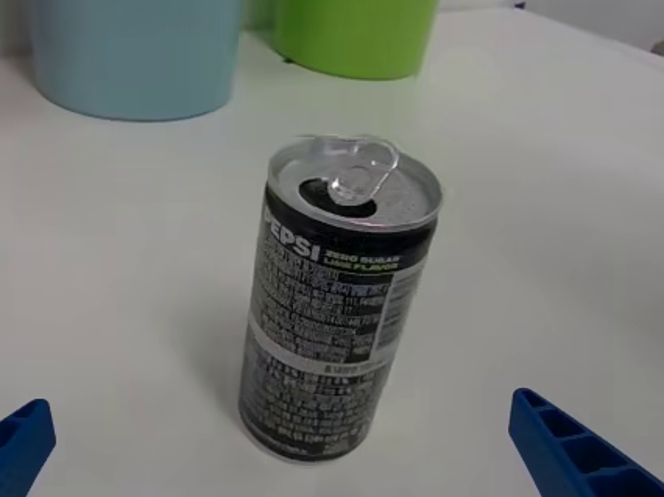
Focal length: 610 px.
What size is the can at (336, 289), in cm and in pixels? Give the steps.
Physical span ≈ 11.3 cm
Opposite edges: (306, 459), (363, 137)
Span in the image = √((363 - 306)² + (459 - 137)²) = 327 px
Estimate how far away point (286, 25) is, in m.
0.565
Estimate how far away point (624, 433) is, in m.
0.245
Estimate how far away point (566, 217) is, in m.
0.391
